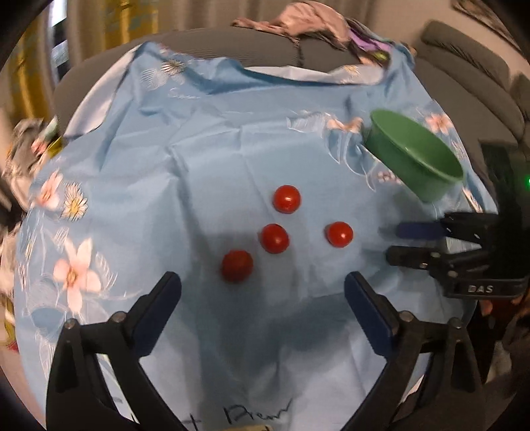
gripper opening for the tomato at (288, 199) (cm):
3.1
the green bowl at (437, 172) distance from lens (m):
0.199
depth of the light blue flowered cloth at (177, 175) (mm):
225
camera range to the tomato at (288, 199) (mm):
217
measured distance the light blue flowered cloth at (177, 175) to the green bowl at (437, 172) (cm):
34.2
